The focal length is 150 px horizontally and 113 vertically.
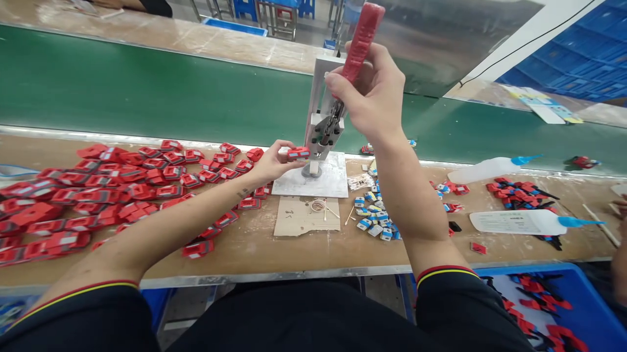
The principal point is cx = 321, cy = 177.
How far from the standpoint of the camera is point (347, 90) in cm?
16.6

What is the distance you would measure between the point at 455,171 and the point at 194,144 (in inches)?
32.94

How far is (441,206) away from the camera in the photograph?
0.225 meters

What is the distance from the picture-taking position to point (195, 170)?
1.287 ft

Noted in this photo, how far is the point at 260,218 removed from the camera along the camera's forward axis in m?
0.369

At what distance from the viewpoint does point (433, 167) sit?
0.546m

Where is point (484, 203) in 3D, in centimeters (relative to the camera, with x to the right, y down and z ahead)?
(55.8, 11.9, 52.6)

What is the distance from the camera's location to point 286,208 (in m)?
0.385

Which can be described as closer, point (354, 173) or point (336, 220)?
point (336, 220)

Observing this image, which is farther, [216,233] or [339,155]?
[339,155]

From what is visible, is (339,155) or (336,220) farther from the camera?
(339,155)

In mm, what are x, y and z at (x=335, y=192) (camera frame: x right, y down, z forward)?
(36, 56, 411)

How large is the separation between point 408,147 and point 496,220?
0.471 meters

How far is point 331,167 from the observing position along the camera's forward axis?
1.474 feet

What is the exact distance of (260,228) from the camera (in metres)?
0.356

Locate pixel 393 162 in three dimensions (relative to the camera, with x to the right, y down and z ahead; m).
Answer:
(0.092, -0.024, 0.199)

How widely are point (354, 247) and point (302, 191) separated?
0.220 metres

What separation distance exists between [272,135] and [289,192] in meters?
0.691

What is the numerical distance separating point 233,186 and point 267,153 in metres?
0.103

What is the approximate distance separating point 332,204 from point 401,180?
0.769 feet

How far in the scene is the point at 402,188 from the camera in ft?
0.688
